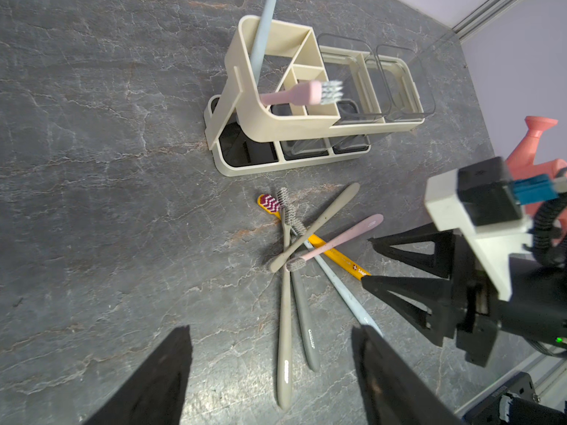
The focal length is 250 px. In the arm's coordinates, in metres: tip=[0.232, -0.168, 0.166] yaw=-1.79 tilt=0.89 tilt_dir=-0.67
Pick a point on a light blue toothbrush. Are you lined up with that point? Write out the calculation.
Light blue toothbrush: at (263, 28)
Where the gripper would land if lowered straight down: (189, 310)
Gap right in the picture: about 0.015 m
Gap up in the picture: about 0.192 m
Picture right, in the arm's axes = (cos(yaw), sin(yaw)) = (cos(-1.79), sin(-1.79)) = (-0.217, -0.976)
Picture up, in the arm's axes = (-sin(yaw), cos(yaw)) = (0.976, -0.217)
Move = gap right * picture right + gap up * picture up = 0.015 * (-0.217, -0.976) + 0.192 * (0.976, -0.217) = (0.184, -0.056) m
Target = tip + move = (0.232, -0.168) + (0.184, -0.056) = (0.416, -0.224) m
Length of the move = sqrt(0.184^2 + (-0.056)^2) = 0.192 m
Lined up (within 0.02 m)? 0.192 >= 0.02, so no
